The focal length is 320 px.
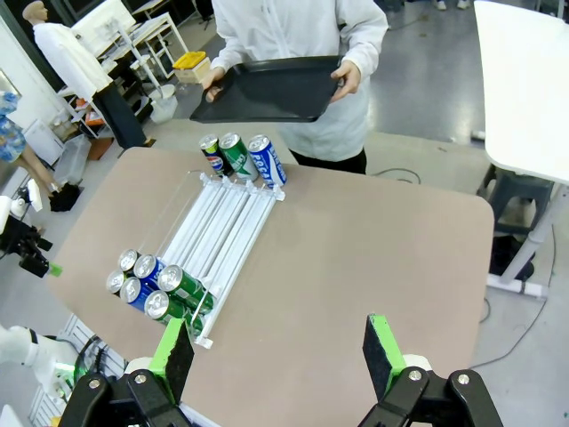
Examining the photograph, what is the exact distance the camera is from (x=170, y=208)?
32.97 inches

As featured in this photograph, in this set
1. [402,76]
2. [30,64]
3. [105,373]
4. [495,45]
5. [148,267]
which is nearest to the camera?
[148,267]

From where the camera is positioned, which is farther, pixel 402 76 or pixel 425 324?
pixel 402 76

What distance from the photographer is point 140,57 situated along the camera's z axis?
103.21 inches

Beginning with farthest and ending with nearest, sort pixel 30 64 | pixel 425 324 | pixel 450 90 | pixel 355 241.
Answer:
pixel 30 64, pixel 450 90, pixel 355 241, pixel 425 324

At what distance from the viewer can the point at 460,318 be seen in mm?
487

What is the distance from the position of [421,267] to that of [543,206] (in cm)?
110.2

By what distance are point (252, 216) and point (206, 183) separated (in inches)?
7.35

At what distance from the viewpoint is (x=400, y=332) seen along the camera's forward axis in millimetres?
508

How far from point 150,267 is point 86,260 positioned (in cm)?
45.6

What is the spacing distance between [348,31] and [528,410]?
5.287 feet

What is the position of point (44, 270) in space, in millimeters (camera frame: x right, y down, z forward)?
(-450, 95, 478)

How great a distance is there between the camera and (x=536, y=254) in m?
1.301

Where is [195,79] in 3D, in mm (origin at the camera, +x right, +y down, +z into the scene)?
(-947, -1479, 3092)

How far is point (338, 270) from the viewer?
0.607m

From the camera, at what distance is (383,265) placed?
1.920ft

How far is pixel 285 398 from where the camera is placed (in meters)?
0.501

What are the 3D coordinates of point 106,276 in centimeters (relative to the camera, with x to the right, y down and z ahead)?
(-48.9, 15.4, 78.1)

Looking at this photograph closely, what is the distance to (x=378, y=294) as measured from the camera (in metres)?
0.557

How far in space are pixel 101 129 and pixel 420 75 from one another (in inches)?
129.89

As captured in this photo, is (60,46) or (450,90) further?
(450,90)

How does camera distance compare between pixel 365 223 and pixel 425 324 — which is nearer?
pixel 425 324

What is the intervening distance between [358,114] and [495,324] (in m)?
1.150
